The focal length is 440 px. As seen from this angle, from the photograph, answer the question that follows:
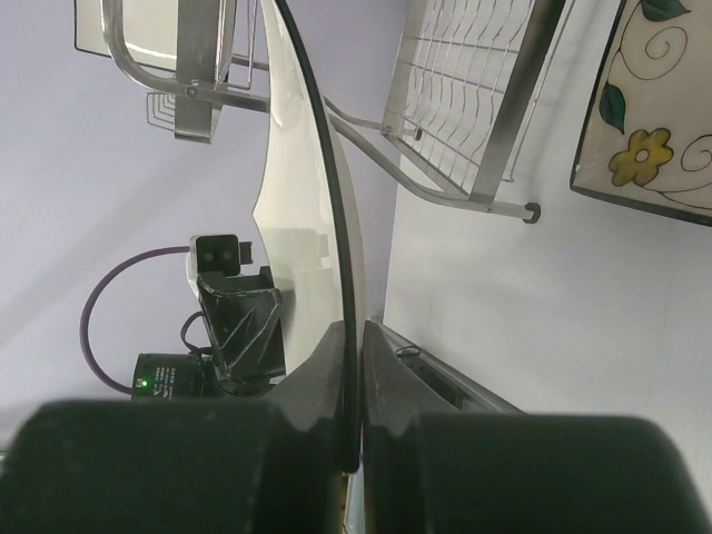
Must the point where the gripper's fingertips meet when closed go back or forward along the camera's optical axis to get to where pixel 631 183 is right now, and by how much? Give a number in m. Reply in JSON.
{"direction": "forward", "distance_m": 0.174}

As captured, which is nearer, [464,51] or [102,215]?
[464,51]

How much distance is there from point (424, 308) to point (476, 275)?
167mm

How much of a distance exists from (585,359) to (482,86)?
37.0 cm

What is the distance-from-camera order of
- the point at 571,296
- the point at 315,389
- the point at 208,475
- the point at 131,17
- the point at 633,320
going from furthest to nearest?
the point at 131,17
the point at 571,296
the point at 633,320
the point at 315,389
the point at 208,475

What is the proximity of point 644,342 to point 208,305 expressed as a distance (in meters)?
0.341

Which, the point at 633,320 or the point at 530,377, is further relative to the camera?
the point at 530,377

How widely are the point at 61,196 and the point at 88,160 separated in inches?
3.22

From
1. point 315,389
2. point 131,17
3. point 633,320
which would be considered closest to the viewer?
point 315,389

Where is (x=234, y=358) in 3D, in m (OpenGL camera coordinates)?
(-0.092, -0.064, -0.323)

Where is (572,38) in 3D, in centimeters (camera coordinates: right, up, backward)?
(21.5, 23.5, -43.0)

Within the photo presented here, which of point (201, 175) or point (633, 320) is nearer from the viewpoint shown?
point (633, 320)

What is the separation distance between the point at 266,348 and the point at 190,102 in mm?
207

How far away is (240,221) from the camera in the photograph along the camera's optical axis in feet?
2.839

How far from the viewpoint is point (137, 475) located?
0.099 ft

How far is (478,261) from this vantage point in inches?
22.43

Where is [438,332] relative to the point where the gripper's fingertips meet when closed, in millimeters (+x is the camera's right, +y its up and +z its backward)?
(126, -73, -515)

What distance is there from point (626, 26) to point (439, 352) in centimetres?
45.7

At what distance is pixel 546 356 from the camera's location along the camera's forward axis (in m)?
0.436

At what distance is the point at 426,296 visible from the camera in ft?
2.354

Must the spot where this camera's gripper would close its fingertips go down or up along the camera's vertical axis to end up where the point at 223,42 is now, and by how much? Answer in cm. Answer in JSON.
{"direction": "up", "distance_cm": 20.0}

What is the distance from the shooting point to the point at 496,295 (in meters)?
0.526

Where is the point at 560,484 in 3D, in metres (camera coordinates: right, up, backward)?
(0.014, -0.015, -0.030)

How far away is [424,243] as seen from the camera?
0.742 meters

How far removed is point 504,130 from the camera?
43.1 cm

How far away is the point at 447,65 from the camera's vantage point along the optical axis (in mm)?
674

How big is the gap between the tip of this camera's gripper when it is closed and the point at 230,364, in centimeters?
20.3
